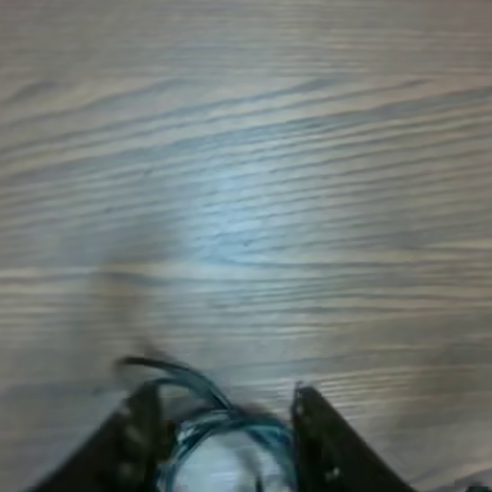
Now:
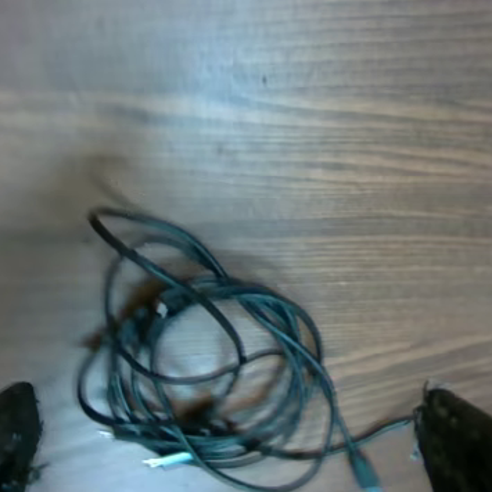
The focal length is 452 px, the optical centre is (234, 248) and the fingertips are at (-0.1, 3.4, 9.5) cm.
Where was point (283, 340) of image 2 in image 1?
[290, 467]
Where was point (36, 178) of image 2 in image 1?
[53, 338]
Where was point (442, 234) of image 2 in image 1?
[426, 364]
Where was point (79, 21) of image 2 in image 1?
[92, 210]
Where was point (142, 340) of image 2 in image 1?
[163, 474]
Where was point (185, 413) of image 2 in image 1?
out of view
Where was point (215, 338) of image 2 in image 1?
[230, 465]
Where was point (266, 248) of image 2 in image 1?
[264, 386]
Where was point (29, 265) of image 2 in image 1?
[48, 415]
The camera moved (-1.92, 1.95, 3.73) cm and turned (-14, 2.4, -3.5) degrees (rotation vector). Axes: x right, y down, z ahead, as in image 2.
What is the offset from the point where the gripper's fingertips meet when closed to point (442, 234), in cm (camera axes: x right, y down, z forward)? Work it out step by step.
In image 1: (426, 364)
Lens distortion: small
With the camera's turn undone = (426, 364) rotated by (14, -2.4, 3.5) degrees = (394, 260)
Parallax in x = 394 − 442 = -48 px
Pixels from centre = 394 − 234 = 160 px
Depth = (focal length × move right − pixels from centre × move ahead) ÷ parallax = (452 × (-1.92) − 160 × 3.73) ÷ (-48) = (-867.84 − 596.8) ÷ (-48) = -1464.64 ÷ (-48) = 30.5 cm
Right of the camera = (x − centre x) × depth ÷ focal length = (442 − 234) × 30.5 ÷ 452 = 14.0 cm
Down from the camera = (y − centre y) × depth ÷ focal length = (234 − 248) × 30.5 ÷ 452 = -0.9 cm
Offset = (right, down, depth) − fingertips = (14.0, -0.9, 30.5) − (-0.1, 3.4, 9.5) = (14.1, -4.3, 21.0) cm
Between the fingers? no
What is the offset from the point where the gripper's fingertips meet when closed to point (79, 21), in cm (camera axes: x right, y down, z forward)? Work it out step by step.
In image 1: (92, 210)
Lens distortion: small
With the camera's turn undone = (92, 210) rotated by (14, -2.4, 3.5) degrees = (69, 83)
Parallax in y = 83 − 21 = 62 px
Pixels from centre = 83 − 248 = -165 px
Depth = (focal length × move down − pixels from centre × move ahead) ÷ parallax = (452 × 1.95 − (-165) × 3.73) ÷ 62 = (881.4 − (-615.45)) ÷ 62 = 1496.85 ÷ 62 = 24.1 cm
Right of the camera ≈ -8.4 cm
Down from the camera ≈ -12.2 cm
Offset = (right, down, depth) − fingertips = (-8.4, -12.2, 24.1) − (-0.1, 3.4, 9.5) = (-8.3, -15.6, 14.6) cm
Between the fingers? no
